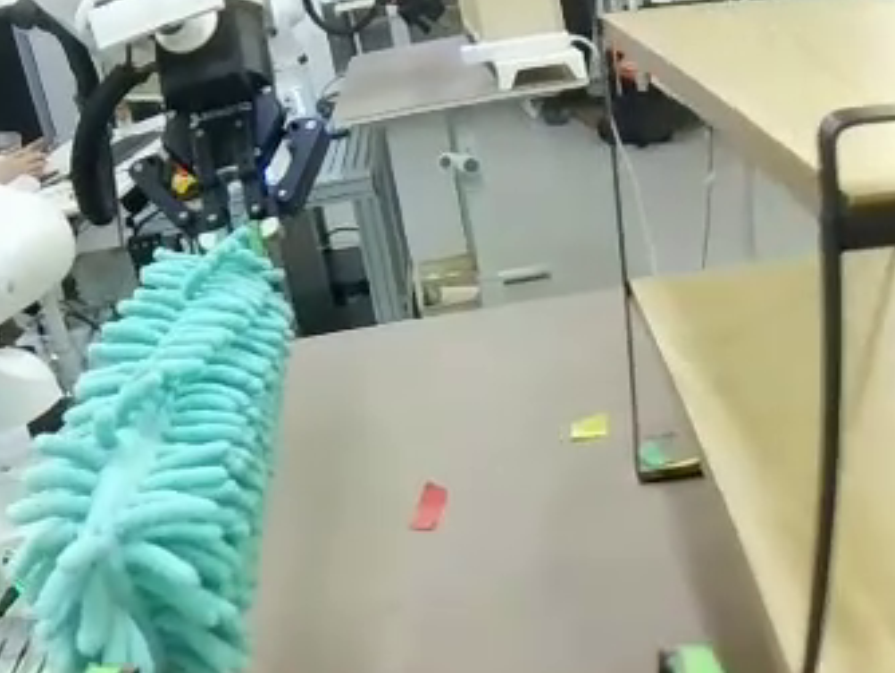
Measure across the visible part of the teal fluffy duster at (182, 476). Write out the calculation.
Actual size ≈ 7.7 cm
Opposite edges: (38, 456), (264, 488)
Size in pixels = √((264 − 38)² + (488 − 456)²) = 228 px
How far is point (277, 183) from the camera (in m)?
0.58
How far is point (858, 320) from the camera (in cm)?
52.9
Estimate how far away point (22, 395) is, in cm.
86.7
